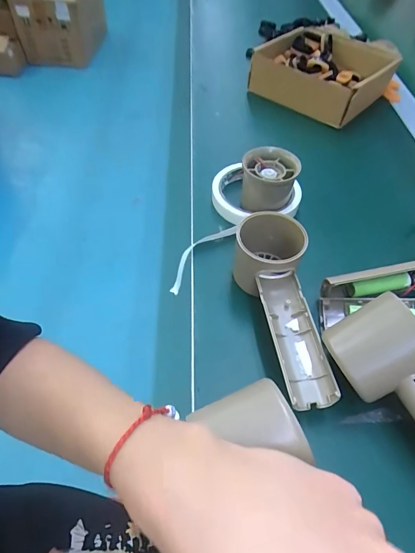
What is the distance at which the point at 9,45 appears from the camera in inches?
62.39

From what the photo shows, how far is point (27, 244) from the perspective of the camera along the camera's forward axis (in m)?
1.413

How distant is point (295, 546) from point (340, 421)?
0.138 m

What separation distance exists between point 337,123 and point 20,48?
1.744 meters

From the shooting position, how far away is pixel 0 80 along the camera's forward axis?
4.755 feet

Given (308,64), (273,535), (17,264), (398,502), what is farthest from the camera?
(17,264)

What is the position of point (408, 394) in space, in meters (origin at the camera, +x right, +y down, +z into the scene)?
(0.126, 0.074, 0.224)

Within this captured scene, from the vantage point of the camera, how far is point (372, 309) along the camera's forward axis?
0.805 ft

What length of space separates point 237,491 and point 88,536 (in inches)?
10.23

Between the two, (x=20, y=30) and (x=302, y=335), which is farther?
(x=20, y=30)

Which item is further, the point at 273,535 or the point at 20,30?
the point at 20,30

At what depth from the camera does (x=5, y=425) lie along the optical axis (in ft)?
0.820

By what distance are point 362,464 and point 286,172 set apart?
0.260 metres

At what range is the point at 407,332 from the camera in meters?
0.233

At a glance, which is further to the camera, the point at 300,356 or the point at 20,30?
the point at 20,30

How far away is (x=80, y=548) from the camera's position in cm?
31.6

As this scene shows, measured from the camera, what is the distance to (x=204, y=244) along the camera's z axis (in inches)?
13.95

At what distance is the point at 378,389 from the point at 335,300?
87 mm

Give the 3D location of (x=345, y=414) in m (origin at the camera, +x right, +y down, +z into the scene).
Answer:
(0.100, 0.100, 0.258)

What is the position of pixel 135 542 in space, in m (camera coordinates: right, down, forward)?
(-0.066, 0.245, 0.327)

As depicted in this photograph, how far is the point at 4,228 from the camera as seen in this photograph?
54.47 inches

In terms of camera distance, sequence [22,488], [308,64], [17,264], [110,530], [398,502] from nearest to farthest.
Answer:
[398,502]
[110,530]
[22,488]
[308,64]
[17,264]

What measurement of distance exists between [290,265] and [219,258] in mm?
84
